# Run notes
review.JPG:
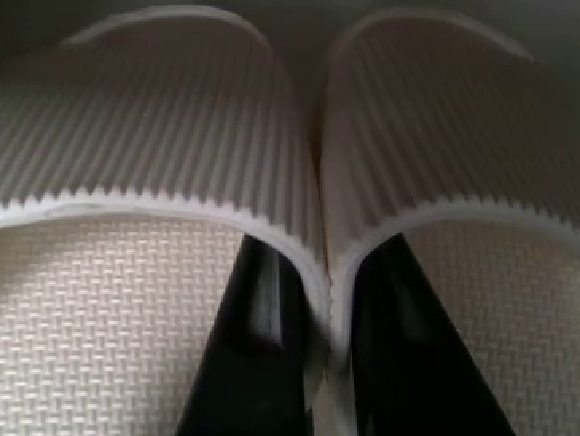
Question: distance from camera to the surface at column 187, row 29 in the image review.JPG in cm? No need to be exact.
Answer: 17 cm.

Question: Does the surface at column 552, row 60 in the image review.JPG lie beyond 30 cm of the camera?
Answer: No.

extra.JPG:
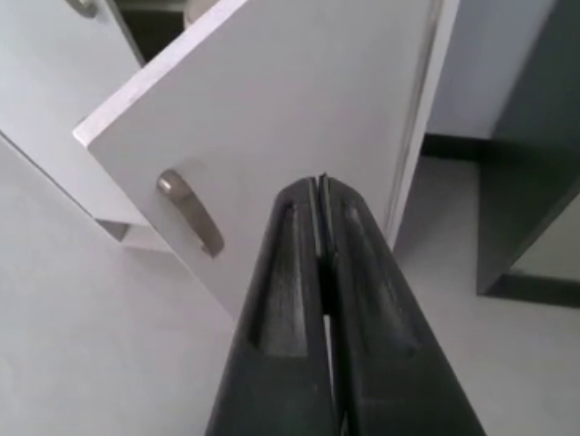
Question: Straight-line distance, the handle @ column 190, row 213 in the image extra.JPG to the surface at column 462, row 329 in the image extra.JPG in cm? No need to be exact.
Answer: 84 cm.

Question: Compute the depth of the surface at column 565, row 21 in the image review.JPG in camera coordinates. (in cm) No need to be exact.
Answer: 26 cm.

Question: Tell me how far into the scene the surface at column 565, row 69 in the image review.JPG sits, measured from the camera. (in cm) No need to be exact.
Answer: 24 cm.

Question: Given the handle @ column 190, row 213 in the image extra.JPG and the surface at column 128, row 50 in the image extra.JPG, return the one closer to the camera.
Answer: The handle @ column 190, row 213 in the image extra.JPG.

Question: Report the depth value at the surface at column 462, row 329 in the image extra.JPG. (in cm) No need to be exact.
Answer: 102 cm.

